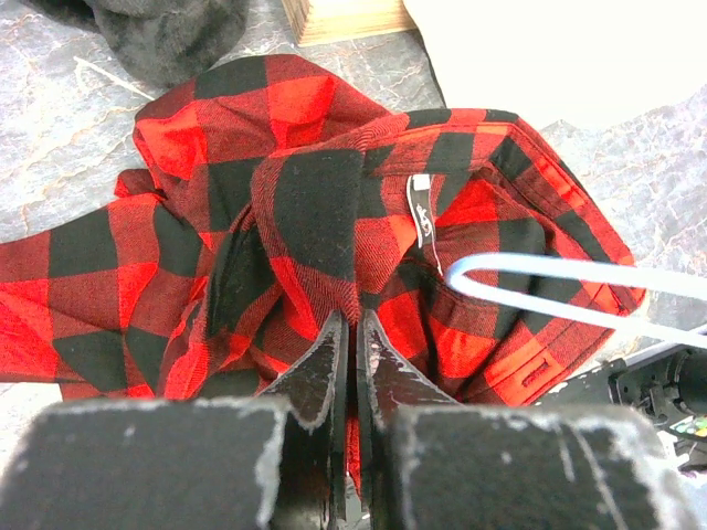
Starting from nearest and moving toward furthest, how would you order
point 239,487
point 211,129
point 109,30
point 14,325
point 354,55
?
point 239,487, point 211,129, point 14,325, point 109,30, point 354,55

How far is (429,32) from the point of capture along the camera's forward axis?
13.65 inches

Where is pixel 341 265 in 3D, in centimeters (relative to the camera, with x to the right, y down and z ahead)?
(-0.6, 0.0, 13.9)

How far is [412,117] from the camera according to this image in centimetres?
19.1

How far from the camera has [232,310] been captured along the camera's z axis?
0.198 metres

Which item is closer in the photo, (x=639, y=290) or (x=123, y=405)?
(x=123, y=405)

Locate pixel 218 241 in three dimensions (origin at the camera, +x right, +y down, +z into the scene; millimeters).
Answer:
(-80, -13, 241)

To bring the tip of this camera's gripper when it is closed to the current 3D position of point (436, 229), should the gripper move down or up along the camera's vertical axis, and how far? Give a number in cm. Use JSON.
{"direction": "up", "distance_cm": 3.8}

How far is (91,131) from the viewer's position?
289mm

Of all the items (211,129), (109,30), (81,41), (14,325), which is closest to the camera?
(211,129)

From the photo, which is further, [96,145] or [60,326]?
[96,145]

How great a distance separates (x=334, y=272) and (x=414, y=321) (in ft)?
0.422

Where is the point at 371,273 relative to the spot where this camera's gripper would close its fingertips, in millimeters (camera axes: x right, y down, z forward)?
(8, -15, 48)

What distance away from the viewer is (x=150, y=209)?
257 millimetres

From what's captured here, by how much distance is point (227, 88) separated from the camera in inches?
8.71

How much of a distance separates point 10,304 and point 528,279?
290 millimetres

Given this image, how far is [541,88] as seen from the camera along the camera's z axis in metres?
0.315

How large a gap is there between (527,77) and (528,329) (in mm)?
201

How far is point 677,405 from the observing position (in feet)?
1.433

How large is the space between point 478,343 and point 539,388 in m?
0.040

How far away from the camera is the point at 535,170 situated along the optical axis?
9.43 inches

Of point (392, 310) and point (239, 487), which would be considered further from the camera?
point (392, 310)

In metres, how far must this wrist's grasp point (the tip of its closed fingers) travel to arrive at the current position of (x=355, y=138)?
0.069

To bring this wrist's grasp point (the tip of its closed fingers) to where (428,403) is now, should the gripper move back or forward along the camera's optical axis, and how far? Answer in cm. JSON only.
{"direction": "back", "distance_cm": 7.5}

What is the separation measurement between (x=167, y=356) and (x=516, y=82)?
0.316 metres

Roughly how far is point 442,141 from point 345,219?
0.291 ft

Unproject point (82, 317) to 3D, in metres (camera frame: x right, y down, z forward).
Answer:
(-0.168, 0.032, 0.258)
